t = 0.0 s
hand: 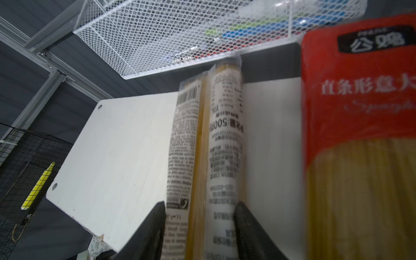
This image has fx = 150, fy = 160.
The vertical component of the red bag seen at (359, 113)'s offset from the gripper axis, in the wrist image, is 5.4 cm up.
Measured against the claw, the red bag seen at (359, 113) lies right.
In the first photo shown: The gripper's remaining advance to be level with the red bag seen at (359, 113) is 2.2 cm.
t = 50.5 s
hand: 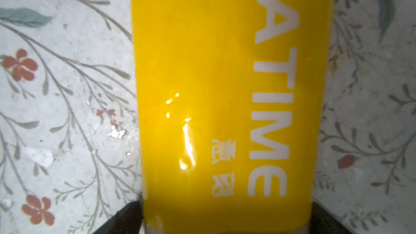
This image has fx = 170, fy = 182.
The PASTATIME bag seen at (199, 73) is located 7.4 cm from the end effector's fingertips.
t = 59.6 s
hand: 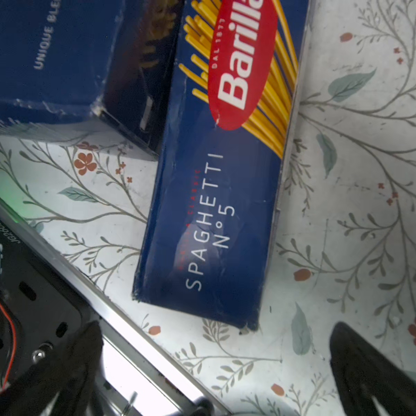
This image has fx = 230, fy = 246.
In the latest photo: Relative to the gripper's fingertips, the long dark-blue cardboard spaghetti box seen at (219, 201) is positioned 0.3 cm right, 3.3 cm up and 4.7 cm forward.
